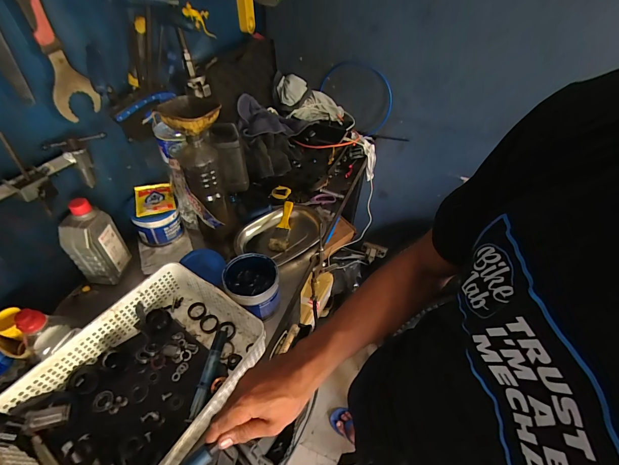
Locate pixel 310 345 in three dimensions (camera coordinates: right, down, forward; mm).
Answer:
(2, 150, 401)

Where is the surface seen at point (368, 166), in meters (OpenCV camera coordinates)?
(0.197, -0.218, 0.998)

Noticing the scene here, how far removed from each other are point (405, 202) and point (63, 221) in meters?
1.03

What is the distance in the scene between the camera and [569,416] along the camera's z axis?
0.601 feet

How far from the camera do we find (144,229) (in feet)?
2.16

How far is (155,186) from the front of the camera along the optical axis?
70.3cm

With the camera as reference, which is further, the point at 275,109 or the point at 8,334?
the point at 275,109

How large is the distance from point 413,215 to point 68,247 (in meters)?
1.07

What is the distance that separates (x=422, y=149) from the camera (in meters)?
1.04

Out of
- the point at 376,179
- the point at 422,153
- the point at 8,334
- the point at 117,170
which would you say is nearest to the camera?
the point at 8,334

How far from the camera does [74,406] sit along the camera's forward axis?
468 mm

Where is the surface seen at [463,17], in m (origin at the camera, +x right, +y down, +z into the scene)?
(0.437, -0.605, 0.853)

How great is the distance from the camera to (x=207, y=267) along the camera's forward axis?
0.64 m

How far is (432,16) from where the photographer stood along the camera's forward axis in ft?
2.80

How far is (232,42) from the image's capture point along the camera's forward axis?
85.9cm

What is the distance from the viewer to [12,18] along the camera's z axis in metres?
0.41

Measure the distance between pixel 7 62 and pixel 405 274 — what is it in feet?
2.00

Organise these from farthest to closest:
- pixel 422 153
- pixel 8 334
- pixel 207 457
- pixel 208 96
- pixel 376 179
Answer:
pixel 376 179, pixel 422 153, pixel 208 96, pixel 8 334, pixel 207 457

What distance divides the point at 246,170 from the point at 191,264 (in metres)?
0.30

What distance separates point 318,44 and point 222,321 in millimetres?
860

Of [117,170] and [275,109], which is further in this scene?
[275,109]

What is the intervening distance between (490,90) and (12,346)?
1261 mm

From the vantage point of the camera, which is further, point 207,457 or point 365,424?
point 365,424
